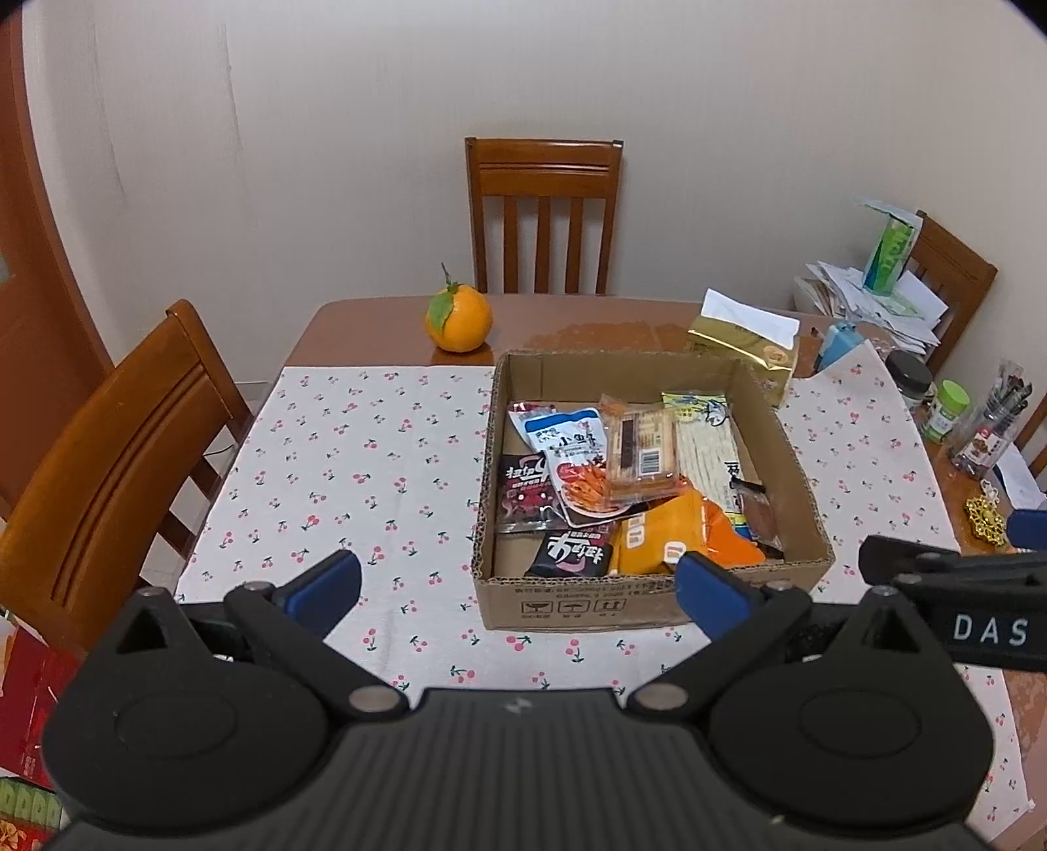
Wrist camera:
The orange has a width of 78 millimeters.
In camera coordinates, the cardboard box at (572, 380) has a depth of 487 millimeters.
The orange lies at roughly 547 millimeters from the camera.
